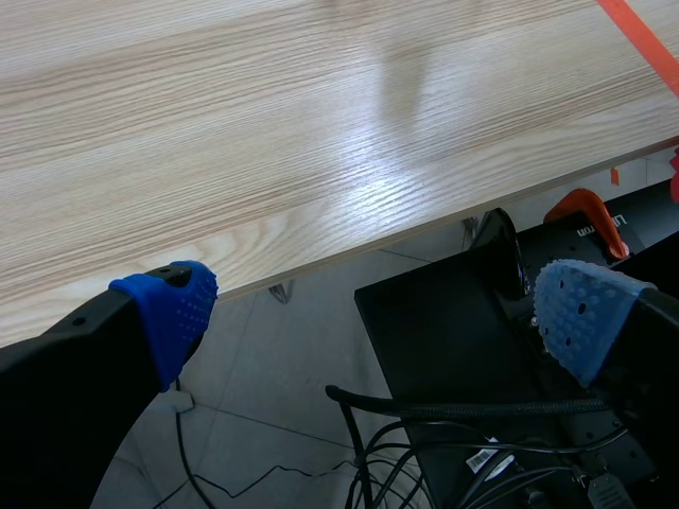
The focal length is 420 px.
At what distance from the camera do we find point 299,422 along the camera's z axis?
0.87 m

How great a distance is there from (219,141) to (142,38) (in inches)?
4.24

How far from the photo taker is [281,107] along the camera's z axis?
27.1 cm

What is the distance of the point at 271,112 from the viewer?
0.27 metres

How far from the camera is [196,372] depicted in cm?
90.2

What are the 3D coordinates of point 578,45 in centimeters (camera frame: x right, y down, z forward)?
(16.7, -15.4, 29.2)

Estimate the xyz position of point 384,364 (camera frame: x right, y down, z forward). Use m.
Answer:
(0.045, 0.109, 0.446)

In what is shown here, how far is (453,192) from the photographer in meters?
0.25

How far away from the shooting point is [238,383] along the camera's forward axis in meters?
0.90

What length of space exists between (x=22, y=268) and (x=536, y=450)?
41.4 centimetres

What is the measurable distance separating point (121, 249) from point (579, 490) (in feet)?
1.40

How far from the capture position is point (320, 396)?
0.89 meters

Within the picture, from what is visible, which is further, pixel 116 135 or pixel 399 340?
pixel 399 340

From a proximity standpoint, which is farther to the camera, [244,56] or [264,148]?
[244,56]

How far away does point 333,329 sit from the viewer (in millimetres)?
935

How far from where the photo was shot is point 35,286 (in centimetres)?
22.9

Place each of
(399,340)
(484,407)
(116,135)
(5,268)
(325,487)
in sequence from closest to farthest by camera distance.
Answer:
1. (5,268)
2. (116,135)
3. (484,407)
4. (399,340)
5. (325,487)

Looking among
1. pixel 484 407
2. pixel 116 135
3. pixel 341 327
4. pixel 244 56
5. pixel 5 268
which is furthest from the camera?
pixel 341 327

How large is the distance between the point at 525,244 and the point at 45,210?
0.43 m

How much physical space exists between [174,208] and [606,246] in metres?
0.45

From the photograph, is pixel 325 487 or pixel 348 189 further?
pixel 325 487

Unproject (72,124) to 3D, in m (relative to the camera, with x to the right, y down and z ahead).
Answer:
(-0.174, -0.089, 0.266)

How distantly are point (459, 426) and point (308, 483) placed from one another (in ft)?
1.82
